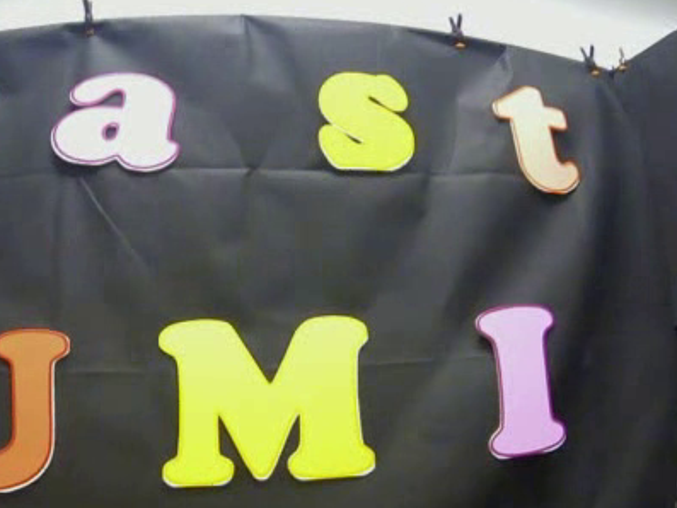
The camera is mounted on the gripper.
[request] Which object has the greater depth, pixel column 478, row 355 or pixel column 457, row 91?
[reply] Pixel column 457, row 91.
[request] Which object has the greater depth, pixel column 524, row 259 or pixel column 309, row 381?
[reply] Pixel column 524, row 259.
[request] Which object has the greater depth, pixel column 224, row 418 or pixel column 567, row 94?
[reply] Pixel column 567, row 94.
